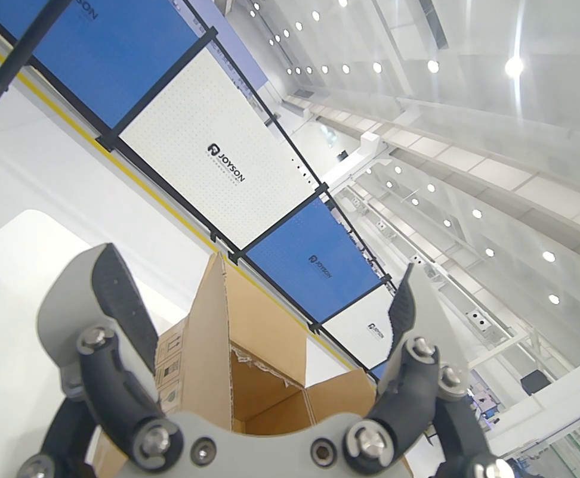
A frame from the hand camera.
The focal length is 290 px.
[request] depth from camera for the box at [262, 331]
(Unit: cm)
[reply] roughly 50.4 centimeters
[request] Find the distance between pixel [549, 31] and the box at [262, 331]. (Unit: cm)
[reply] roughly 576.3 centimeters
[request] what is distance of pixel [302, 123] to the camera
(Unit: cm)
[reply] roughly 705.5 centimeters
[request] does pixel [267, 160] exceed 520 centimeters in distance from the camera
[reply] no
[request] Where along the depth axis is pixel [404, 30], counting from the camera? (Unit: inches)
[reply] roughly 220.0 inches
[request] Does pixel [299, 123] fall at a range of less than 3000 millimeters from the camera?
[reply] no
